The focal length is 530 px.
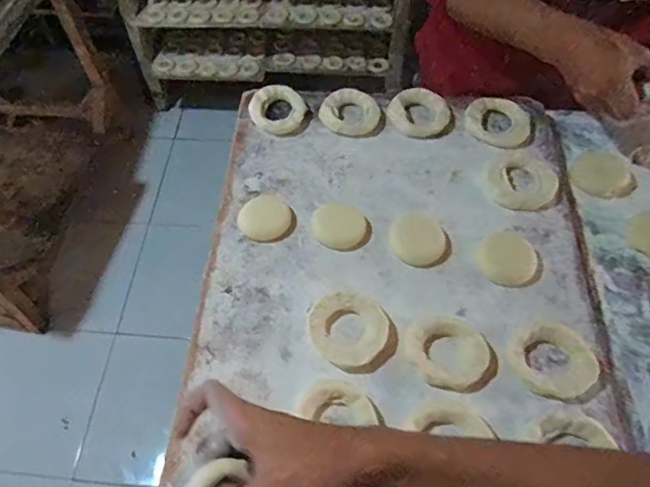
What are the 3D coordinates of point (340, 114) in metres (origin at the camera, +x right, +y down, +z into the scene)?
(0.022, -0.182, 0.736)

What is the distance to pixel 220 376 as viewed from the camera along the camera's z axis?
21.28 inches

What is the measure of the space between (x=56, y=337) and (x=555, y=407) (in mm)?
1462

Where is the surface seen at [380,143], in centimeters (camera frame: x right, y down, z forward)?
(7.2, -13.3, 70.2)

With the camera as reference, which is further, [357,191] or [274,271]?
[357,191]

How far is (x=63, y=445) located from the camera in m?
1.391

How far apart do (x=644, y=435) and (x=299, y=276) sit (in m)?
0.370

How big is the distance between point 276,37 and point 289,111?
1.281 metres

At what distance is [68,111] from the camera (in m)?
1.853

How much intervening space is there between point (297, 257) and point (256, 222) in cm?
6.9

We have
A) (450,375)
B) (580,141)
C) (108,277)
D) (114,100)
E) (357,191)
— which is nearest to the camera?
(450,375)

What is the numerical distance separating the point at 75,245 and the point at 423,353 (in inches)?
58.06

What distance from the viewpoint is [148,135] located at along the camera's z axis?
199.3 centimetres

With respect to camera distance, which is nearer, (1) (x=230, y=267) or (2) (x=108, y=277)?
(1) (x=230, y=267)

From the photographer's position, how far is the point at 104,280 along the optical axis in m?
1.692

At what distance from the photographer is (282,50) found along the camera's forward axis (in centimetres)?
189.6

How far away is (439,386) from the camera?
540mm

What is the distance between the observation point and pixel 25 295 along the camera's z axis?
1.514m

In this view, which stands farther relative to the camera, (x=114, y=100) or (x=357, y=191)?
(x=114, y=100)

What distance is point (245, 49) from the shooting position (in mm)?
1934

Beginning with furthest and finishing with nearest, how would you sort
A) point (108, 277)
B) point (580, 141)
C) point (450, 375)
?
1. point (108, 277)
2. point (580, 141)
3. point (450, 375)

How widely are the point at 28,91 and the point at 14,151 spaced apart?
8.54 inches

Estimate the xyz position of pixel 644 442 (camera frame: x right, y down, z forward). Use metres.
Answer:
(0.305, 0.190, 0.548)
